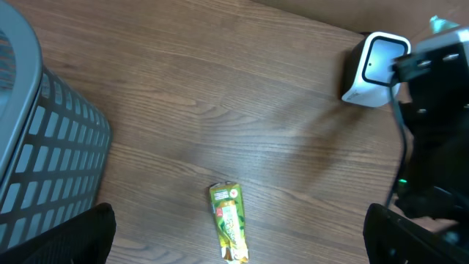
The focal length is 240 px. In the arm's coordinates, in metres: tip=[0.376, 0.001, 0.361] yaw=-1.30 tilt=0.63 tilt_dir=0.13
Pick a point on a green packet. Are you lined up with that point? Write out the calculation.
Green packet: at (225, 191)
Spot straight below the gripper: (214, 182)
Error right in the image: about 0.018 m
Error up in the image: about -0.012 m
Image right, in the arm's axes = (cos(yaw), sin(yaw)) = (cos(-1.30), sin(-1.30)) = (0.267, -0.964)
Image up, in the arm's axes = (-sin(yaw), cos(yaw)) = (0.964, 0.267)
Move = error right * image right + error up * image up = 0.018 * (0.267, -0.964) + (-0.012) * (0.964, 0.267) = (-0.007, -0.021) m
New position = tip + move = (0.376, 0.001) + (-0.007, -0.021) = (0.369, -0.020) m
Distance to move = sqrt((-0.007)^2 + (-0.021)^2) = 0.022 m
Lined up (within 0.02 m)? 0.022 >= 0.02, so no
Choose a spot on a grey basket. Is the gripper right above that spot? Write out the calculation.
Grey basket: at (56, 134)
Spot straight below the gripper: (214, 182)
Error right in the image: about -0.175 m
Error up in the image: about 0.056 m
Image right, in the arm's axes = (cos(yaw), sin(yaw)) = (cos(-1.30), sin(-1.30)) = (0.267, -0.964)
Image up, in the arm's axes = (-sin(yaw), cos(yaw)) = (0.964, 0.267)
Move = error right * image right + error up * image up = -0.175 * (0.267, -0.964) + 0.056 * (0.964, 0.267) = (0.007, 0.184) m
New position = tip + move = (0.376, 0.001) + (0.007, 0.184) = (0.383, 0.185) m
Distance to move = sqrt(0.007^2 + 0.184^2) = 0.184 m
Lined up (within 0.02 m)? 0.184 >= 0.02, so no
